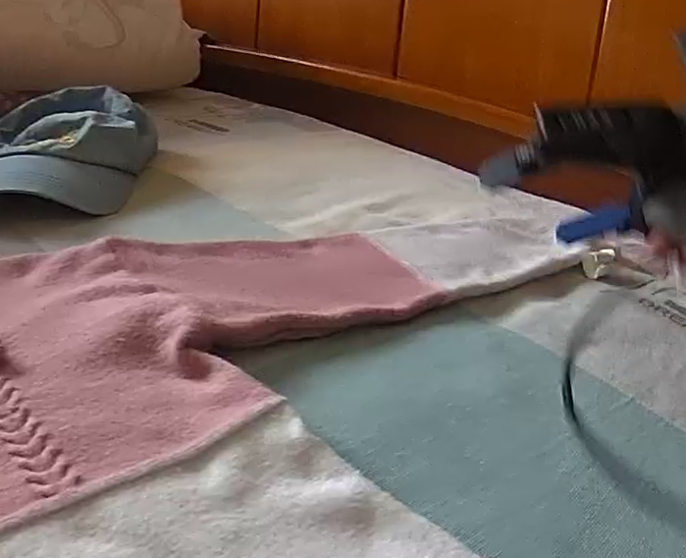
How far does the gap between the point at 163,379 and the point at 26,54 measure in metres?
0.625

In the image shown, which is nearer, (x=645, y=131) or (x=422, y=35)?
(x=645, y=131)

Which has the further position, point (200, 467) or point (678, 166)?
point (678, 166)

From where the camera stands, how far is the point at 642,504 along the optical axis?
30.9 centimetres

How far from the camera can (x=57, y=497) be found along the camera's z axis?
0.833 feet

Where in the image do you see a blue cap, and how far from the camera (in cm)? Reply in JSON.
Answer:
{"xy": [61, 156], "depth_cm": 57.7}

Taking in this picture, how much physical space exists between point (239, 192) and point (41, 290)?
0.832 feet

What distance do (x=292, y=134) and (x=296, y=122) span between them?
5.7 centimetres

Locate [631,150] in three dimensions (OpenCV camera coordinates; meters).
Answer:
(0.156, -0.074, 0.370)

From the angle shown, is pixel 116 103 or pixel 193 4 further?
pixel 193 4

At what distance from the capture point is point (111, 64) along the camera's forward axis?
87.5cm

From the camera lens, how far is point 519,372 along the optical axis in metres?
0.398

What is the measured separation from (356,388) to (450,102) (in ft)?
1.740

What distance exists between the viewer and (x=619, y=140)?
36.9 cm

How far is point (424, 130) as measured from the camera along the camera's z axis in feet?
2.793

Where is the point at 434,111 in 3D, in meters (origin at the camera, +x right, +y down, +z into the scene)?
(0.109, -0.195, 0.832)

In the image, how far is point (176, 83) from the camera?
3.167 feet

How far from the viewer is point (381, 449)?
319 millimetres
